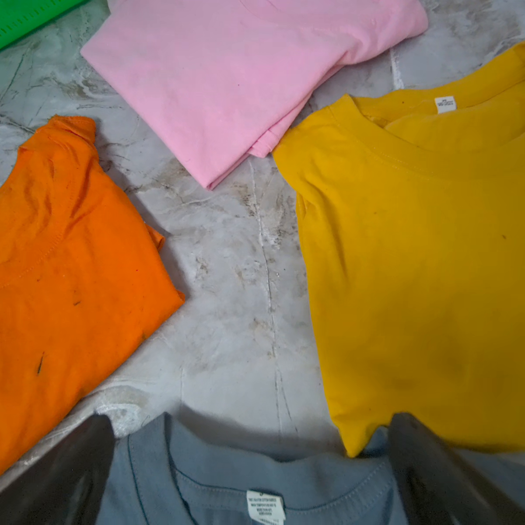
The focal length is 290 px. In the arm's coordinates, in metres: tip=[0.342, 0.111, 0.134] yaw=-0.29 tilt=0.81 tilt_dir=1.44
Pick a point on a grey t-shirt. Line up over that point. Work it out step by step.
Grey t-shirt: pixel (178, 480)
Spot straight below the gripper: (280, 398)
Error right in the image ≈ -0.063 m
Error up in the image ≈ -0.044 m
Image right, in the arm's axes = (cos(yaw), sin(yaw)) = (cos(-0.29), sin(-0.29)) = (0.958, -0.286)
Image up, in the arm's axes = (-sin(yaw), cos(yaw)) = (0.286, 0.958)
Move = error right · image right + error up · image up = -0.063 · (0.958, -0.286) + (-0.044) · (0.286, 0.958) = (-0.073, -0.024) m
Target = tip + move = (0.342, 0.111) + (-0.073, -0.024) = (0.269, 0.087) m
Distance to move = √((-0.073)² + (-0.024)²) = 0.077 m
Lined up before moving (within 0.02 m)? 0.077 ≥ 0.02, so no
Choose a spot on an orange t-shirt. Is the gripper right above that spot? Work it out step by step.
Orange t-shirt: pixel (15, 299)
Spot straight below the gripper: (280, 398)
Error right in the image ≈ -0.220 m
Error up in the image ≈ 0.067 m
Image right, in the arm's axes = (cos(yaw), sin(yaw)) = (cos(-0.29), sin(-0.29)) = (0.958, -0.286)
Image up, in the arm's axes = (-sin(yaw), cos(yaw)) = (0.286, 0.958)
Move = error right · image right + error up · image up = -0.220 · (0.958, -0.286) + 0.067 · (0.286, 0.958) = (-0.192, 0.127) m
Target = tip + move = (0.342, 0.111) + (-0.192, 0.127) = (0.150, 0.238) m
Distance to move = √((-0.192)² + 0.127²) = 0.230 m
Lined up (within 0.02 m)? 0.230 ≥ 0.02, so no
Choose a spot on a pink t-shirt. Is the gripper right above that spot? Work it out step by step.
Pink t-shirt: pixel (219, 68)
Spot straight below the gripper: (280, 398)
Error right in the image ≈ -0.051 m
Error up in the image ≈ 0.265 m
Image right, in the arm's axes = (cos(yaw), sin(yaw)) = (cos(-0.29), sin(-0.29)) = (0.958, -0.286)
Image up, in the arm's axes = (-sin(yaw), cos(yaw)) = (0.286, 0.958)
Move = error right · image right + error up · image up = -0.051 · (0.958, -0.286) + 0.265 · (0.286, 0.958) = (0.027, 0.268) m
Target = tip + move = (0.342, 0.111) + (0.027, 0.268) = (0.369, 0.379) m
Distance to move = √(0.027² + 0.268²) = 0.269 m
Lined up (within 0.02 m)? 0.269 ≥ 0.02, so no
